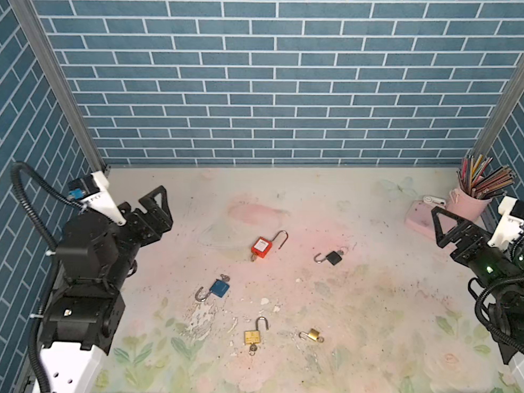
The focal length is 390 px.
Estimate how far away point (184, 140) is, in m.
1.195
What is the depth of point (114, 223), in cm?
61.2
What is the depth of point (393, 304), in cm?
94.9
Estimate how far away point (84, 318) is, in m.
0.487
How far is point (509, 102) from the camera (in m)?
1.073
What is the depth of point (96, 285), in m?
0.514
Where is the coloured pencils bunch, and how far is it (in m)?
(476, 175), 1.060 m
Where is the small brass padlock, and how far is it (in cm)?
(314, 334), 89.1 cm
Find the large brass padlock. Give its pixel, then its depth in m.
(251, 336), 0.886 m
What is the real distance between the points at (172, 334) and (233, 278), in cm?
19.3
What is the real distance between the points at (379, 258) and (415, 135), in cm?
41.1
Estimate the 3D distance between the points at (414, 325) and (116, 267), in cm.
68.5
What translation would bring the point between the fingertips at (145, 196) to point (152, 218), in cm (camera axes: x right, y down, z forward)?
3.6, 3.6, -7.7
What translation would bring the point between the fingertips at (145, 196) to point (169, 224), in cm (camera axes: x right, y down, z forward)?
6.1, 4.6, -6.9
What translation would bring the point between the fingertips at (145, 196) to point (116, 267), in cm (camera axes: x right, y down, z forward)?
1.7, 9.8, -17.6
